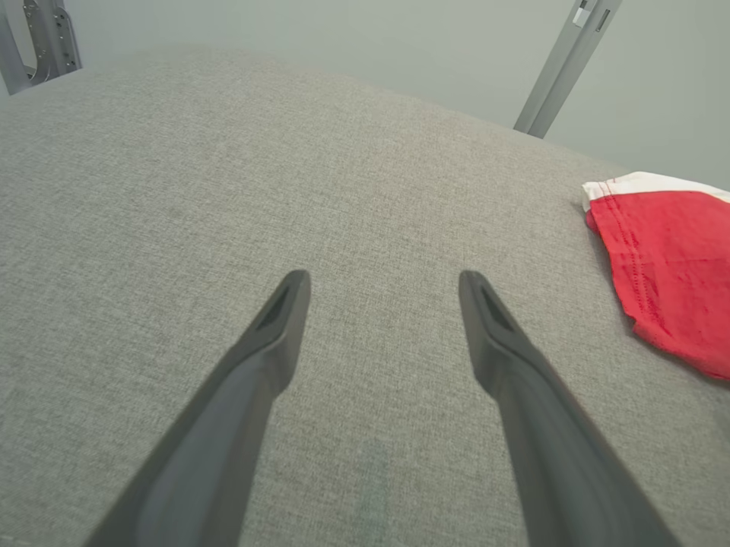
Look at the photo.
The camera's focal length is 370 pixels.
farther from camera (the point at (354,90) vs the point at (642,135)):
the point at (642,135)
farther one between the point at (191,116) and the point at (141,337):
the point at (191,116)
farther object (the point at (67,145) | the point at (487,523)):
the point at (67,145)
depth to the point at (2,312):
15.9 cm
